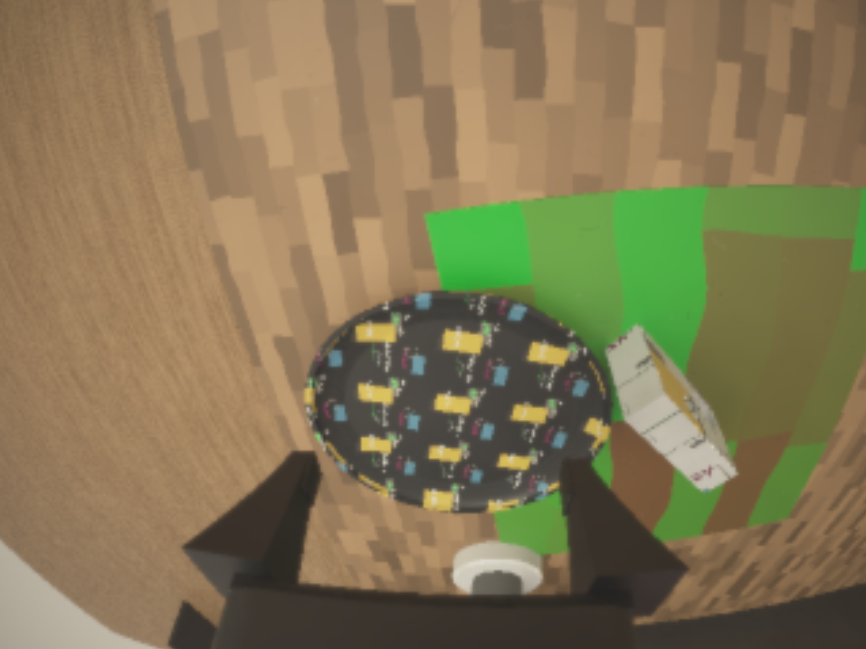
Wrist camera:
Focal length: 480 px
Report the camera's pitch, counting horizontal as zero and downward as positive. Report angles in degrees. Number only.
55

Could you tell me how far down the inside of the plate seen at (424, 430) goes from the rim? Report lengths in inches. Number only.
0.4

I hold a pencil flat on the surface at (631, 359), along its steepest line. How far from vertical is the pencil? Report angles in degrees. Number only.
0

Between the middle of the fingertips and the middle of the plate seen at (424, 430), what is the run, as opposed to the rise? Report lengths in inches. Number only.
4.4

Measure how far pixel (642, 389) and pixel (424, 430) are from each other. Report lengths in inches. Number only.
6.1

